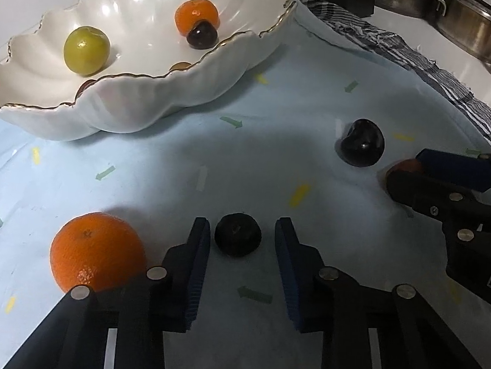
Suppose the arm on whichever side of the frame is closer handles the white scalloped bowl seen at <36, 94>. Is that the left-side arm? Yes.
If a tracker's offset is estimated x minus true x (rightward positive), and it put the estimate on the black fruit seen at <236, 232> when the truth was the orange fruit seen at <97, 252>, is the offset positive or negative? Positive.
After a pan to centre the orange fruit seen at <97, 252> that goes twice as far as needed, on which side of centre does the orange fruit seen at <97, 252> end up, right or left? Right.
